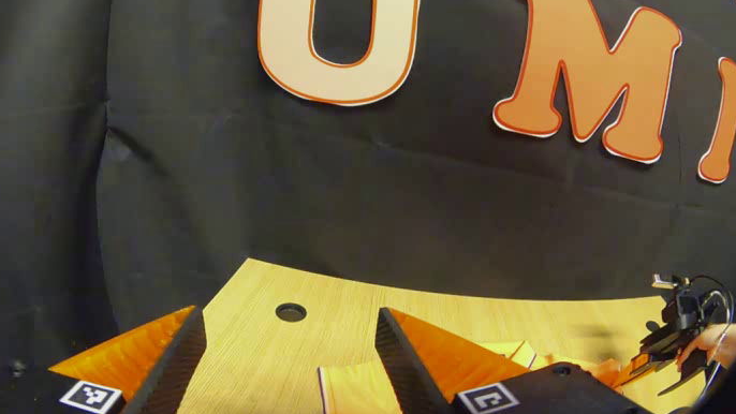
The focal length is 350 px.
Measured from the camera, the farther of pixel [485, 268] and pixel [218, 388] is pixel [485, 268].
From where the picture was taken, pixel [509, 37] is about 44.8 cm away.
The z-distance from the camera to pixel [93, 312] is 54.7 cm.
